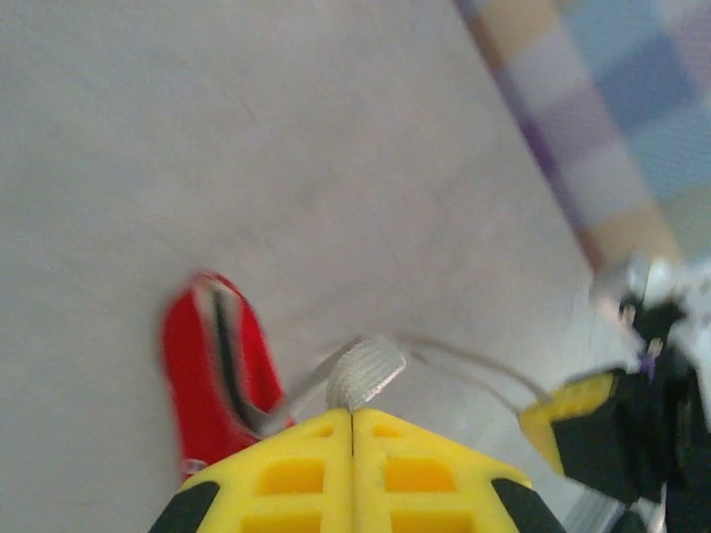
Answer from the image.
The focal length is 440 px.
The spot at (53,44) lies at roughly 0.298 meters from the camera.
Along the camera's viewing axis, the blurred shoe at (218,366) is 0.235 meters out.
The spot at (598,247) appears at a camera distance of 0.621 meters.
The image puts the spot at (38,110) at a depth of 0.281 meters.
